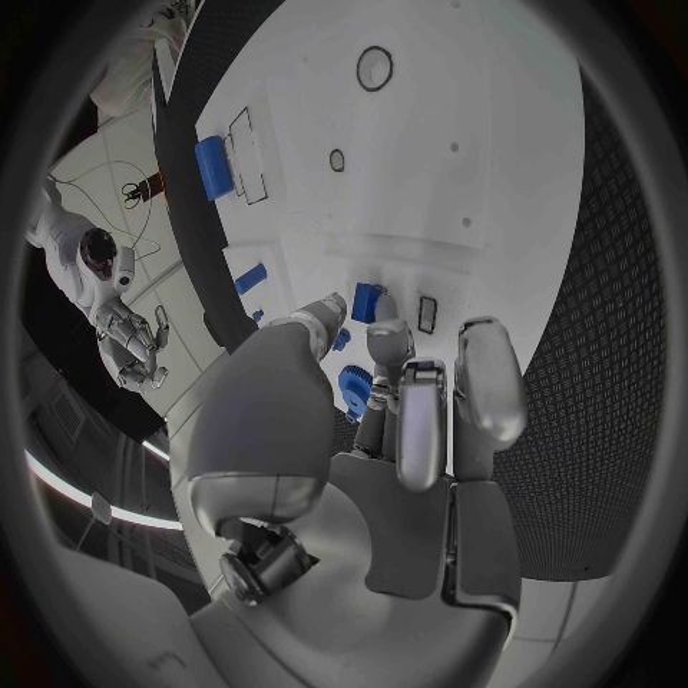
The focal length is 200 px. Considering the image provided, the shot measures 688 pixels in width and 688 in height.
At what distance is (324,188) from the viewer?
119 mm

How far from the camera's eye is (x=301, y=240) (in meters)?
0.165

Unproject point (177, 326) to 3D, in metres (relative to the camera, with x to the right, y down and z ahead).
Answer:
(-1.245, -0.112, 1.107)

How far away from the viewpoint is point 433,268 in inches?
4.28

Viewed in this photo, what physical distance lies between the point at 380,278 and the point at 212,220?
0.342m

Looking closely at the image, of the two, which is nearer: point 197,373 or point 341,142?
point 341,142

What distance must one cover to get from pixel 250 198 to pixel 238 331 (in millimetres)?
402

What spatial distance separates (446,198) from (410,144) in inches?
1.16

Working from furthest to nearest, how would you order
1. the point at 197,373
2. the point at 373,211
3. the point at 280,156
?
1. the point at 197,373
2. the point at 280,156
3. the point at 373,211

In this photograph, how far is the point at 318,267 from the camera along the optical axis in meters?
0.169

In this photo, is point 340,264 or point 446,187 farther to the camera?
point 340,264

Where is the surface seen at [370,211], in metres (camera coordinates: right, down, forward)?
(0.015, -0.067, 0.110)

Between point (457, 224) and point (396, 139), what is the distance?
0.049 m

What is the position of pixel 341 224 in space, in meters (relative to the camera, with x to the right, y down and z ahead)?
(-0.003, -0.068, 0.127)

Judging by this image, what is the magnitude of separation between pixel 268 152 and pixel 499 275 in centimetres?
18.1

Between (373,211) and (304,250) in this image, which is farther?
(304,250)

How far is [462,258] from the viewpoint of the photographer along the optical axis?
0.318ft

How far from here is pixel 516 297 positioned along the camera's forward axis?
8.5cm

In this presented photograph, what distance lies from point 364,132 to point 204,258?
512 millimetres

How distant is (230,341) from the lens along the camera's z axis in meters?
0.646

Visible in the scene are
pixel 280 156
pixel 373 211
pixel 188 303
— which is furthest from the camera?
pixel 188 303

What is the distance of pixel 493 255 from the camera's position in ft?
0.276

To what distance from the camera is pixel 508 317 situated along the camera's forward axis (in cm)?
9.3
